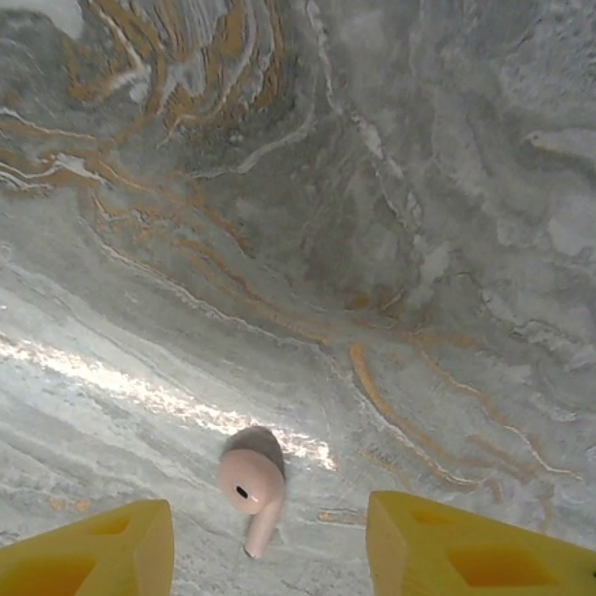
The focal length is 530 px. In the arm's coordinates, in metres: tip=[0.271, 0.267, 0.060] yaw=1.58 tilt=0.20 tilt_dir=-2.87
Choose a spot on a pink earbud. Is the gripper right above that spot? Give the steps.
Pink earbud: pixel (251, 467)
Spot straight below the gripper: (276, 414)
Gap right in the image ≈ -0.006 m
Gap up in the image ≈ -0.013 m
Image right, in the arm's axes = (cos(yaw), sin(yaw)) = (cos(1.58), sin(1.58)) = (-0.009, 1.000)
Image up, in the arm's axes = (-sin(yaw), cos(yaw)) = (-1.000, -0.009)
Move = gap right × image right + gap up × image up = -0.006 × (-0.009, 1.000) + (-0.013) × (-1.000, -0.009) = (0.013, -0.006) m
Target = tip + move = (0.271, 0.267) + (0.013, -0.006) = (0.284, 0.261) m
Distance to move = √(0.013² + (-0.006)²) = 0.014 m
Lined up (within 0.02 m)? 0.014 < 0.02, so yes
